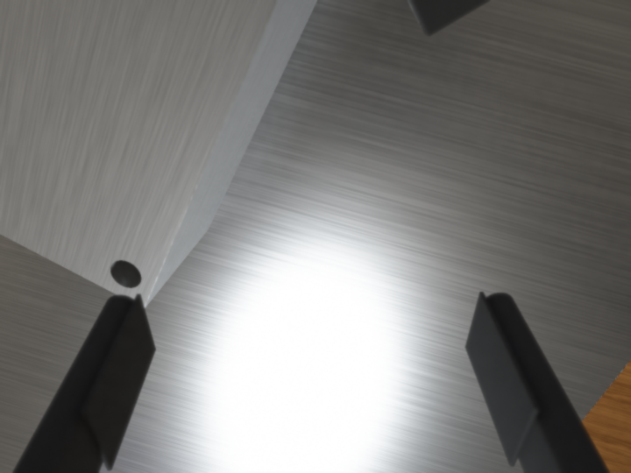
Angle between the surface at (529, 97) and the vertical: 90 deg
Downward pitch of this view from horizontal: 60 deg
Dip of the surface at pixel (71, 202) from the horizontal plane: 0 deg
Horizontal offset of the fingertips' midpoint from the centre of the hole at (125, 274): 96 millimetres
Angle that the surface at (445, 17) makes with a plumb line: 90 deg
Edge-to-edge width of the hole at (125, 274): 14 millimetres
